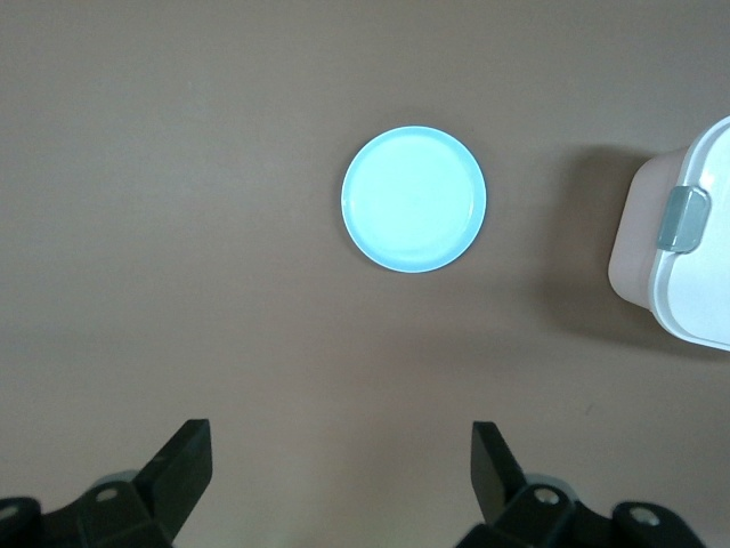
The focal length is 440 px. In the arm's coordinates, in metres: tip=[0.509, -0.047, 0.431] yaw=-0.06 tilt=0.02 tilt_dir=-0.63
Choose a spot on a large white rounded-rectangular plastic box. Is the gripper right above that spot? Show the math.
Large white rounded-rectangular plastic box: at (670, 257)
Spot straight below the gripper: (357, 293)
Offset right in the picture ≈ 0.322 m
Offset up in the picture ≈ 0.050 m
Picture right, in the arm's axes = (cos(yaw), sin(yaw)) = (cos(-0.06), sin(-0.06)) = (0.998, -0.060)
Picture up, in the arm's axes = (-sin(yaw), cos(yaw)) = (0.060, 0.998)
Move = offset right * picture right + offset up * picture up = 0.322 * (0.998, -0.060) + 0.050 * (0.060, 0.998) = (0.324, 0.031) m
Goal = tip + move = (0.509, -0.047) + (0.324, 0.031) = (0.833, -0.016) m
Length of the move = sqrt(0.324^2 + 0.031^2) = 0.325 m
Lined up (within 0.02 m)? 0.325 >= 0.02, so no
